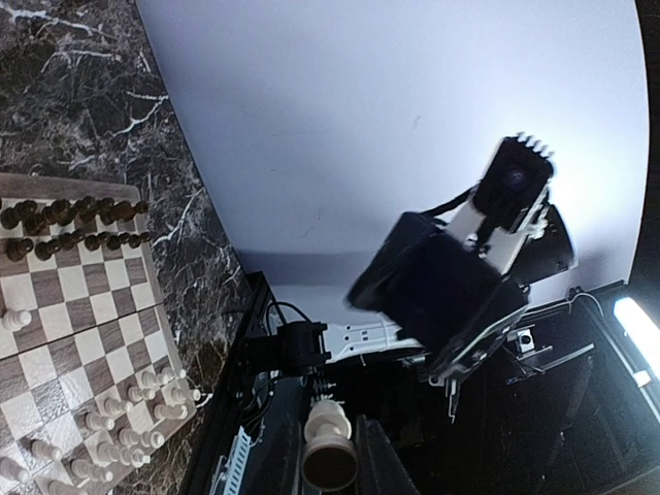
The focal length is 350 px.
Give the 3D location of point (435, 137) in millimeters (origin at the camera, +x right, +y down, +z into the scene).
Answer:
(211, -205, 607)

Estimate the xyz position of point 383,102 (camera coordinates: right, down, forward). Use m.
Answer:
(0.110, -0.259, 0.584)

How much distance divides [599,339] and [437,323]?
2.224ft

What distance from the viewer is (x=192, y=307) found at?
19.07 inches

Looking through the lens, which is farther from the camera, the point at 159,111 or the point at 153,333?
the point at 159,111

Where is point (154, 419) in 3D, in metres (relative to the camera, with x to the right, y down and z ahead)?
(-0.176, 0.179, 0.316)

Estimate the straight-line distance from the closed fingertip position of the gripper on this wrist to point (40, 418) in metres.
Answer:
0.25

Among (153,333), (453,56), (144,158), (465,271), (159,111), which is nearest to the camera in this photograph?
(465,271)

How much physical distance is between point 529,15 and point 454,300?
605mm

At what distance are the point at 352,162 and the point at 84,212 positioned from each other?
19.06 inches

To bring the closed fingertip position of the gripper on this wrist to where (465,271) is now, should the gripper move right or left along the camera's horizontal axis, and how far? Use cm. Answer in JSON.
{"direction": "right", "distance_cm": 8.5}

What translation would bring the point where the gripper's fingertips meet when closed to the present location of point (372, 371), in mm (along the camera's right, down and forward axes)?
(137, 276, 815)

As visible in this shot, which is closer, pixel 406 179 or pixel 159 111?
pixel 159 111

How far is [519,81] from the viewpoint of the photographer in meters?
0.54

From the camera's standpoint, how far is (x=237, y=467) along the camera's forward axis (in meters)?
0.46

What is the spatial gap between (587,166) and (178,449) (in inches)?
34.87

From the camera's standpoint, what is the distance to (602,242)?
673 millimetres

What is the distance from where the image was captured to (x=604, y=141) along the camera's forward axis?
0.56 m

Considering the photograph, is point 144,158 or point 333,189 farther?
point 333,189

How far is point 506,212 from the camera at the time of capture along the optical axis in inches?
7.18

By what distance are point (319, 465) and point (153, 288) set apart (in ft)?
1.17

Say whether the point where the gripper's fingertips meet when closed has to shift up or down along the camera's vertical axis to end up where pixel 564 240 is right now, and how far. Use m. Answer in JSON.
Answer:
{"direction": "up", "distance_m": 0.060}

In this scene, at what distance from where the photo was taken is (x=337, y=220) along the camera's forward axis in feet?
2.30

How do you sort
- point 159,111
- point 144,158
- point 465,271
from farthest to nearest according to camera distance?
1. point 159,111
2. point 144,158
3. point 465,271

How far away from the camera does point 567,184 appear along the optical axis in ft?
2.03

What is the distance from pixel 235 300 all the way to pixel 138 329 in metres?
0.29

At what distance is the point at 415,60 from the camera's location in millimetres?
541
